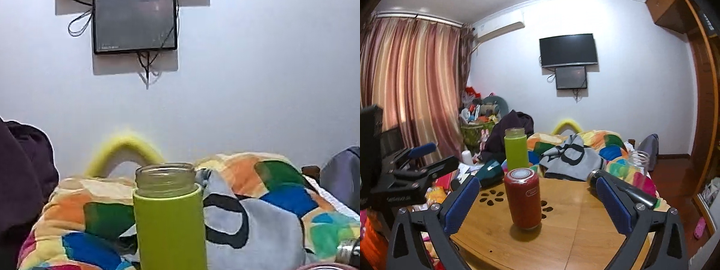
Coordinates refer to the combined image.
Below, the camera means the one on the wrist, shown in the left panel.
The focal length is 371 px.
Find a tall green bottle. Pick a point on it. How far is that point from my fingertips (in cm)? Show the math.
Where the fingertips would meet: at (215, 261), depth: about 13.1 cm
Tall green bottle: at (173, 258), depth: about 31.2 cm
Forward = object depth - fingertip depth = 31.2 - 13.1 = 18.1 cm
Right of the fingertips: about -3.7 cm
Down from the fingertips: about 4.6 cm
Distance = sqrt(forward^2 + right^2 + down^2) = sqrt(18.1^2 + (-3.7)^2 + 4.6^2) = 19.0 cm
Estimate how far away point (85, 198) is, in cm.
90.8
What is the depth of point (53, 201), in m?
0.883
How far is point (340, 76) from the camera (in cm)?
199.7
